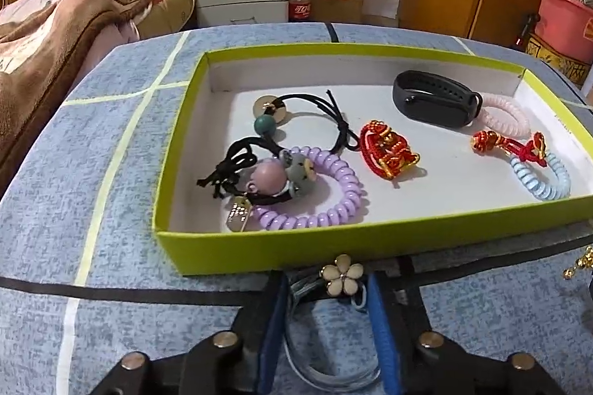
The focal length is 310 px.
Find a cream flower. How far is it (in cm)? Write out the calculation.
Pixel: (344, 277)
Edges: (326, 289), (361, 264)
Size in pixels = sqrt((361 - 326)^2 + (289 - 264)^2) = 43 px
Actual size: about 1.7 cm
Depth = focal length * actual size / size in pixels = 310 * 1.7 / 43 = 12.3 cm
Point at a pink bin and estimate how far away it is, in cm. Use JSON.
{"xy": [568, 37], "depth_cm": 66.7}
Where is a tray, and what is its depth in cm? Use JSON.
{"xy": [462, 197], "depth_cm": 16.1}
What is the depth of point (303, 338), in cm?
11.1
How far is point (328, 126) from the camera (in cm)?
18.8
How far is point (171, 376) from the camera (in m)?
0.063
